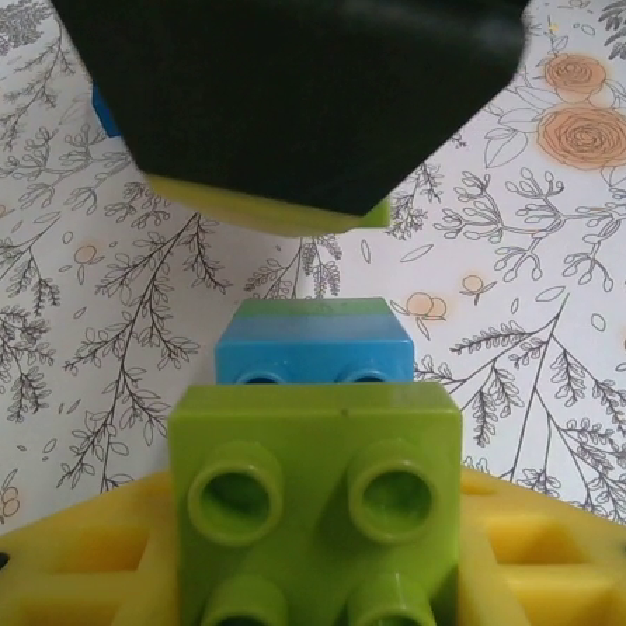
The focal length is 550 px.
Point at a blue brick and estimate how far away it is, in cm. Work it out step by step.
Position in the image: (345, 345)
Opposite edges: (218, 342), (410, 339)
Apparent size = √((410 − 218)² + (342 − 339)²) = 192 px
Real size ≈ 3.1 cm
Distance = focal length × real size ÷ apparent size = 550 × 3.1 ÷ 192 = 8.9 cm
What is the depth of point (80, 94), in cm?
28.0
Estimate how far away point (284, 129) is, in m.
0.076
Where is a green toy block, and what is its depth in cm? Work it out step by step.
Position in the image: (317, 491)
Opposite edges: (177, 504), (459, 504)
Apparent size = 459 − 177 = 282 px
Real size ≈ 3.4 cm
Distance = focal length × real size ÷ apparent size = 550 × 3.4 ÷ 282 = 6.6 cm
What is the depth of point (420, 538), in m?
0.062
